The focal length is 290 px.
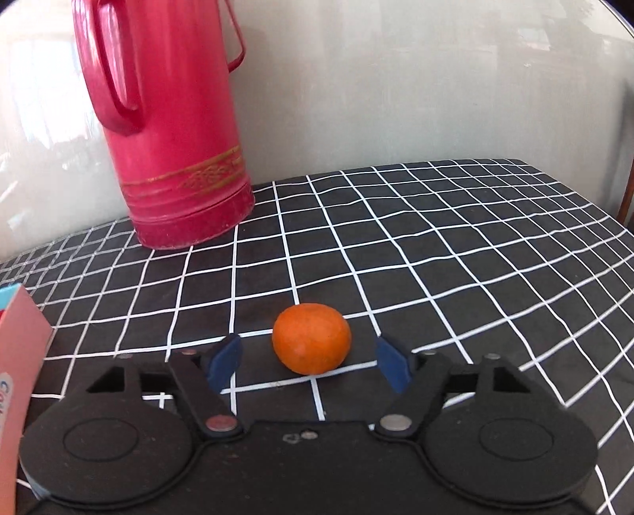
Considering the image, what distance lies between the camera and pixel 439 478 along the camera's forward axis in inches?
1.53

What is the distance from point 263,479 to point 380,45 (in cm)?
44.6

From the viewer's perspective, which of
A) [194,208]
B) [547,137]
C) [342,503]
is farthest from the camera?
[547,137]

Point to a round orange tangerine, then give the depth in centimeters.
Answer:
(312, 339), 13.9 centimeters

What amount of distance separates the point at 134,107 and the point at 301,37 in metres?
0.236

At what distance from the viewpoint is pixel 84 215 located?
1.174 ft

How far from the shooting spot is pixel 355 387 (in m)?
0.148

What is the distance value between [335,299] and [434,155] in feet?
1.145

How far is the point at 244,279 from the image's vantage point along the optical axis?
8.95 inches

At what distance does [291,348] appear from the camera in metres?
0.140

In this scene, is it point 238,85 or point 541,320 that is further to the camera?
point 238,85

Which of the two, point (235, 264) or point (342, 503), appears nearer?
point (342, 503)

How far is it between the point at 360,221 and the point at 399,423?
240 millimetres

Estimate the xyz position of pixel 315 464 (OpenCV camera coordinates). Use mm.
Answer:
(1, 36, 46)

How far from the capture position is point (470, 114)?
38.1 centimetres

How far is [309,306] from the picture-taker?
0.156 metres

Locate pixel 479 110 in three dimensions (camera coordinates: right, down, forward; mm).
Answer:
(283, -266, 378)

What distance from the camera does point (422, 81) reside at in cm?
34.4
